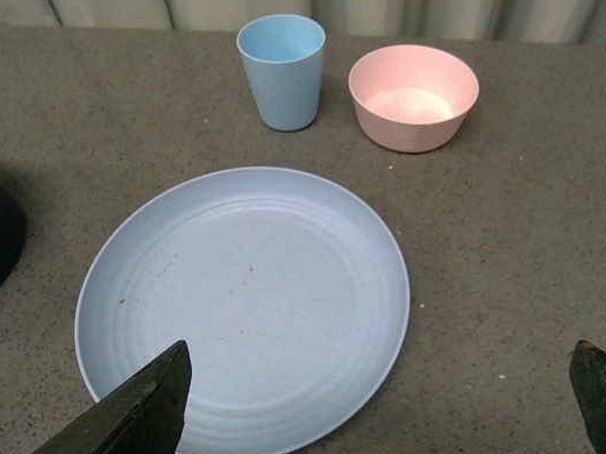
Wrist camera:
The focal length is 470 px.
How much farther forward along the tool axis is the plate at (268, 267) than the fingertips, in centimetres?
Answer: 22.3 cm
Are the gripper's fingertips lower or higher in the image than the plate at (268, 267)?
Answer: lower
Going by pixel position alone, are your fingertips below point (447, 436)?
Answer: no
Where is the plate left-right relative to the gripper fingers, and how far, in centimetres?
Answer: 5.7 cm left
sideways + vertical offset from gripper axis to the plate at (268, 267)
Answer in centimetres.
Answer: 5.7 cm left; 11.9 cm down
